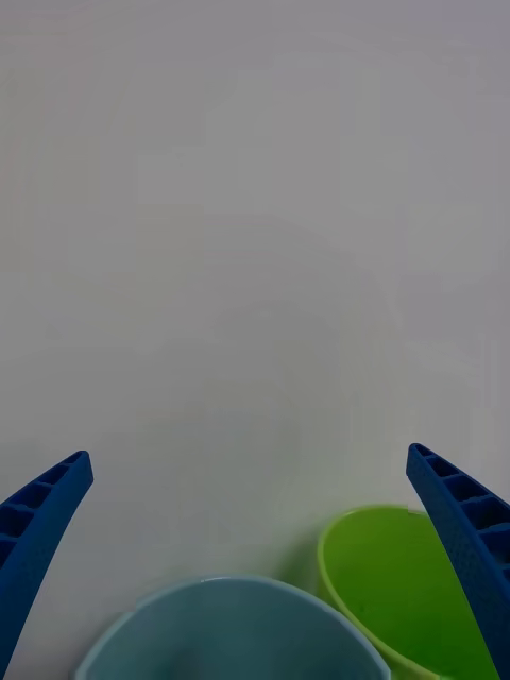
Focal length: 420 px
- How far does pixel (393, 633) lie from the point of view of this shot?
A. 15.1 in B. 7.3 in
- A
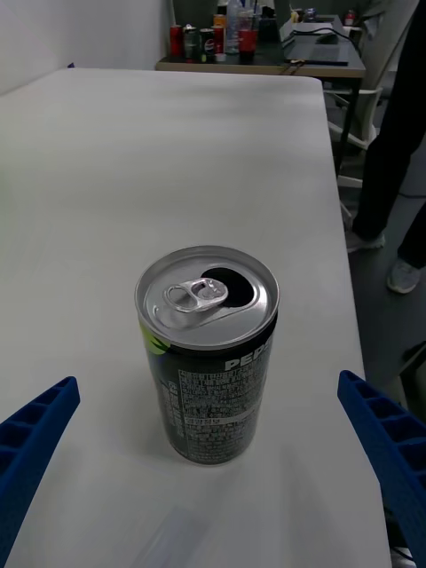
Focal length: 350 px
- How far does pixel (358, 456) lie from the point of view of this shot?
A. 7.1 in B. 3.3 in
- A
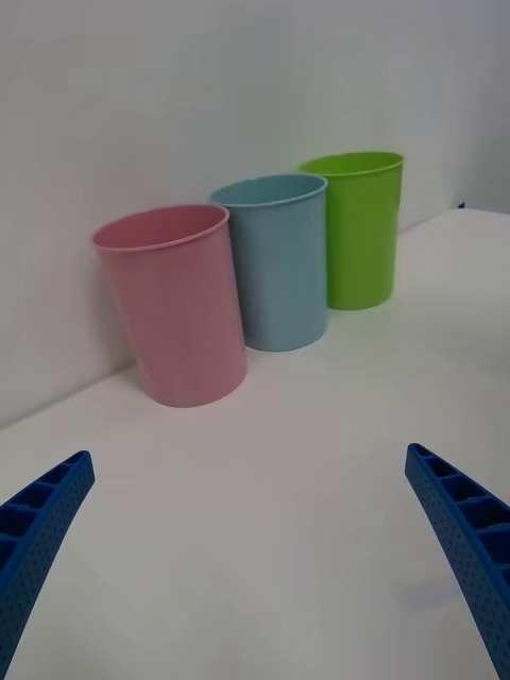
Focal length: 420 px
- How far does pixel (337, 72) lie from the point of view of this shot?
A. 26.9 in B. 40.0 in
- A
